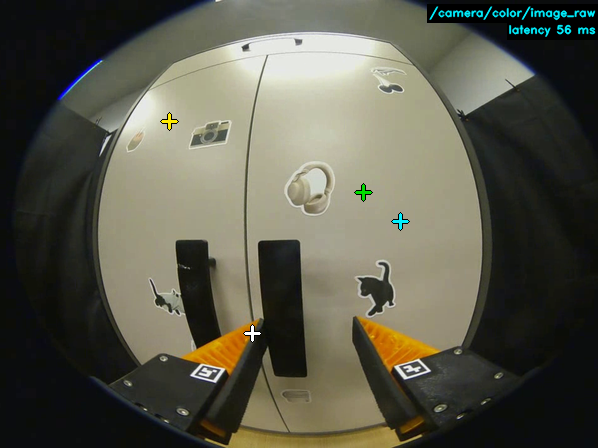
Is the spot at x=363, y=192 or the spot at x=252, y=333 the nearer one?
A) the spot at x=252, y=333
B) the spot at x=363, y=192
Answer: A
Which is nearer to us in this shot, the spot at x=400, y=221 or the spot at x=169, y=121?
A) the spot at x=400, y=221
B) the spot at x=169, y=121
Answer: A
